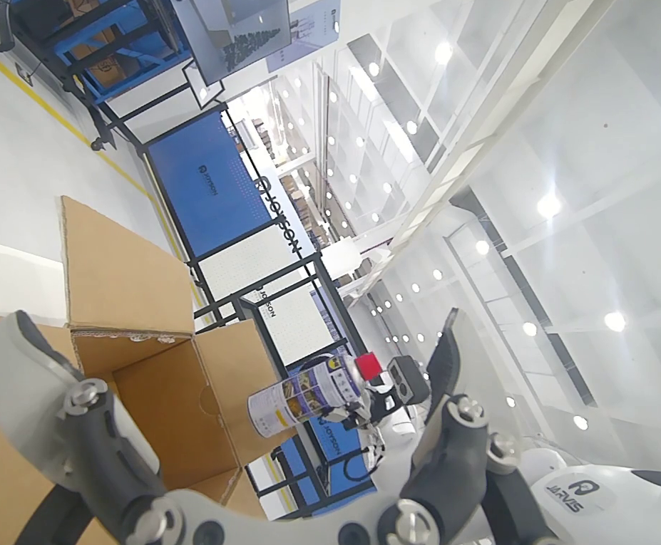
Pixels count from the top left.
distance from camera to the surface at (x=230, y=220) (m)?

3.41m

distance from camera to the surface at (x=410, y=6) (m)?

3.89m

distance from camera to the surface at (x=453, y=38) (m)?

4.79m

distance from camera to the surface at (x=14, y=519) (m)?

0.18m

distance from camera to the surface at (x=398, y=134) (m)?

5.83m

